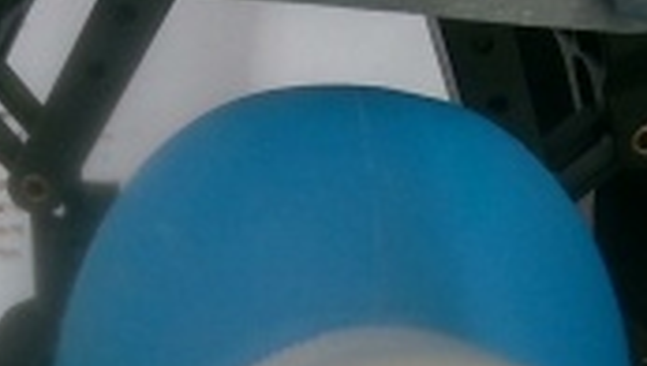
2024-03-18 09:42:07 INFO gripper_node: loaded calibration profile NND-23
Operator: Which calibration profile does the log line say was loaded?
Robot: NND-23
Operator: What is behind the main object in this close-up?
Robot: Behind it are a pale, whitish surface and some dark mechanical-looking parts.
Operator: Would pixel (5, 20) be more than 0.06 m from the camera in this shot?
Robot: Yes.
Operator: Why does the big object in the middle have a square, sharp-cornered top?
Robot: Its top isn't square; it is a smooth, rounded curve.
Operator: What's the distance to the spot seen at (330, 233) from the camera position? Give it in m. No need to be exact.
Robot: 0.07 m.
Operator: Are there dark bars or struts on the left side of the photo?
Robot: Yes, there are.
